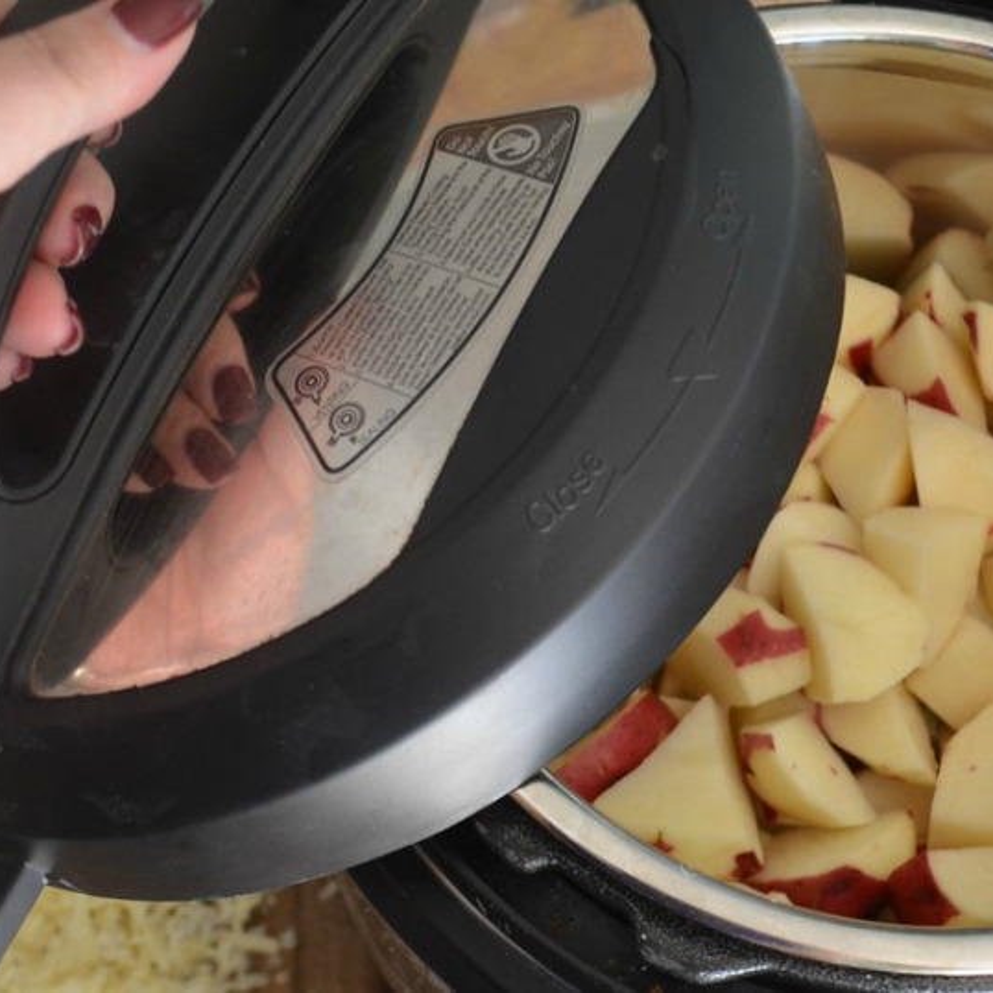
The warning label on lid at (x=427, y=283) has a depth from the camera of 0.514 meters.
